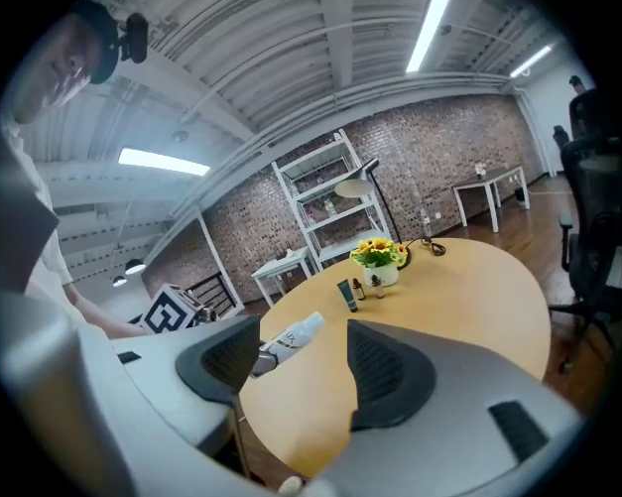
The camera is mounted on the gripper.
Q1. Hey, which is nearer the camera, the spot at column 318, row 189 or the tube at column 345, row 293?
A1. Looks like the tube at column 345, row 293.

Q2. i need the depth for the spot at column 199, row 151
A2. 6.2 ft from the camera.

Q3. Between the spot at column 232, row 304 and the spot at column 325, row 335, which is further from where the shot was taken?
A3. Farther: the spot at column 232, row 304

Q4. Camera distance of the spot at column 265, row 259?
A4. Depth: 9.5 ft.

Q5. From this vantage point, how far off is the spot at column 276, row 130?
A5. 6.3 ft from the camera.

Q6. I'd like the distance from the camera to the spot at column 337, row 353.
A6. 1.1 ft, roughly.

